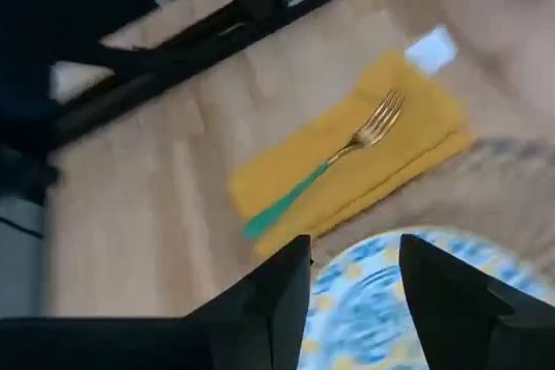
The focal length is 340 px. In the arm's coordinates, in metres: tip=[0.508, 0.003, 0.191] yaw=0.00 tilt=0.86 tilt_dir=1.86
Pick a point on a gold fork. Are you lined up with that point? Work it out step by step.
Gold fork: at (367, 136)
Spot straight below the gripper: (408, 308)
Gap right in the picture: about -0.022 m
Gap up in the picture: about 0.161 m
Picture right, in the arm's axes = (cos(yaw), sin(yaw)) = (cos(0.00), sin(0.00)) = (1.000, 0.000)
Picture up, in the arm's axes = (-sin(yaw), cos(yaw)) = (0.000, 1.000)
Move = gap right * picture right + gap up * picture up = -0.022 * (1.000, 0.000) + 0.161 * (0.000, 1.000) = (-0.022, 0.161) m
New position = tip + move = (0.508, 0.003) + (-0.022, 0.161) = (0.486, 0.164) m
Length of the move = sqrt((-0.022)^2 + 0.161^2) = 0.162 m
Lined up (within 0.02 m)? 0.162 >= 0.02, so no
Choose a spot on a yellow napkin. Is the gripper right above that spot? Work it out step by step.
Yellow napkin: at (427, 136)
Spot straight below the gripper: (408, 308)
Gap right in the picture: about 0.034 m
Gap up in the picture: about 0.146 m
Picture right, in the arm's axes = (cos(yaw), sin(yaw)) = (cos(0.00), sin(0.00)) = (1.000, 0.000)
Picture up, in the arm's axes = (-sin(yaw), cos(yaw)) = (0.000, 1.000)
Move = gap right * picture right + gap up * picture up = 0.034 * (1.000, 0.000) + 0.146 * (0.000, 1.000) = (0.034, 0.146) m
New position = tip + move = (0.508, 0.003) + (0.034, 0.146) = (0.542, 0.149) m
Length of the move = sqrt(0.034^2 + 0.146^2) = 0.150 m
Lined up (within 0.02 m)? 0.150 >= 0.02, so no
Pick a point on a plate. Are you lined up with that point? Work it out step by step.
Plate: at (360, 336)
Spot straight below the gripper: (408, 308)
Gap right in the picture: about -0.037 m
Gap up in the picture: about -0.020 m
Picture right, in the arm's axes = (cos(yaw), sin(yaw)) = (cos(0.00), sin(0.00)) = (1.000, 0.000)
Picture up, in the arm's axes = (-sin(yaw), cos(yaw)) = (0.000, 1.000)
Move = gap right * picture right + gap up * picture up = -0.037 * (1.000, 0.000) + (-0.020) * (0.000, 1.000) = (-0.037, -0.020) m
New position = tip + move = (0.508, 0.003) + (-0.037, -0.020) = (0.471, -0.017) m
Length of the move = sqrt((-0.037)^2 + (-0.020)^2) = 0.042 m
Lined up (within 0.02 m)? 0.042 >= 0.02, so no
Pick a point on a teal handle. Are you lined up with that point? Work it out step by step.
Teal handle: at (264, 221)
Spot straight below the gripper: (408, 308)
Gap right in the picture: about -0.126 m
Gap up in the picture: about 0.082 m
Picture right, in the arm's axes = (cos(yaw), sin(yaw)) = (cos(0.00), sin(0.00)) = (1.000, 0.000)
Picture up, in the arm's axes = (-sin(yaw), cos(yaw)) = (0.000, 1.000)
Move = gap right * picture right + gap up * picture up = -0.126 * (1.000, 0.000) + 0.082 * (0.000, 1.000) = (-0.126, 0.082) m
New position = tip + move = (0.508, 0.003) + (-0.126, 0.082) = (0.382, 0.085) m
Length of the move = sqrt((-0.126)^2 + 0.082^2) = 0.150 m
Lined up (within 0.02 m)? 0.150 >= 0.02, so no
